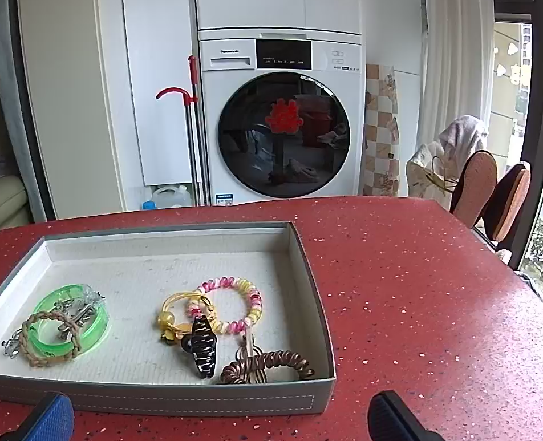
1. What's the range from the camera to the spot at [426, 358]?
24.7 cm.
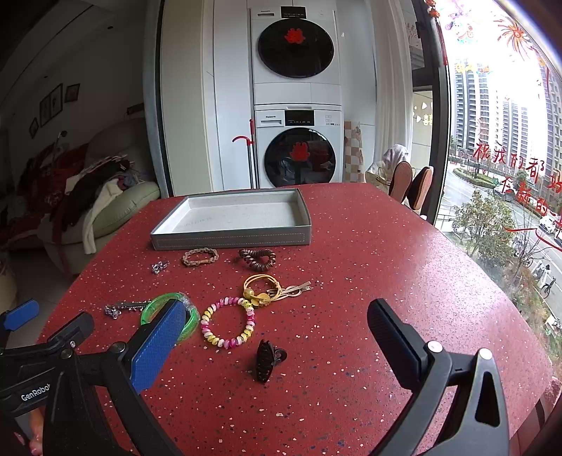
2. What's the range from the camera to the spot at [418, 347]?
6.2 cm.
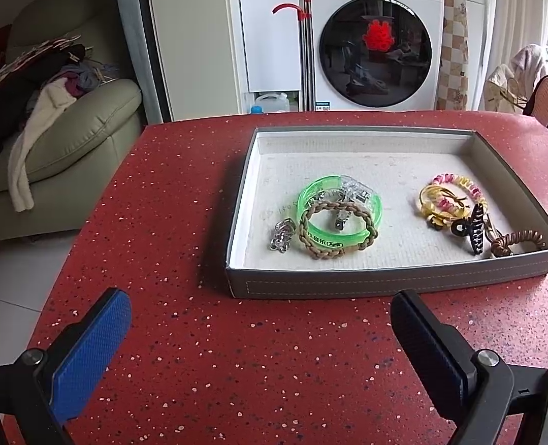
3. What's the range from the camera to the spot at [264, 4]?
103.2 cm.
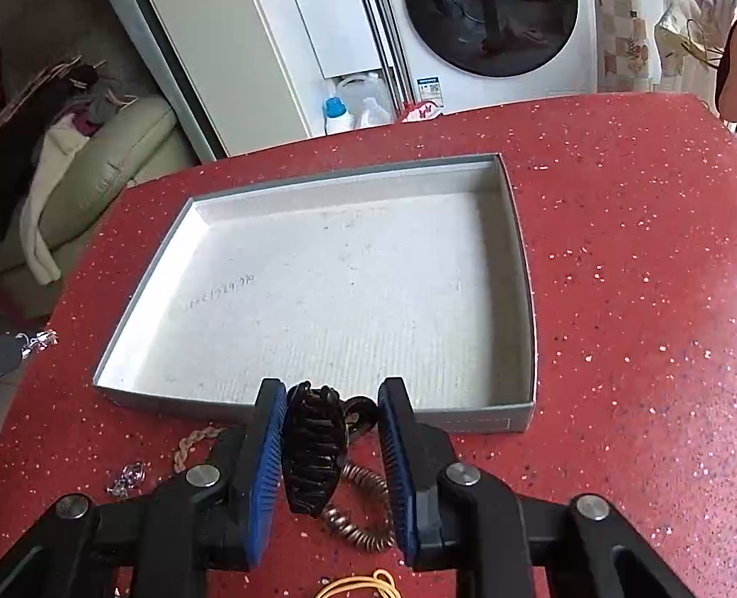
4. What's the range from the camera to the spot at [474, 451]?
22.2 cm.
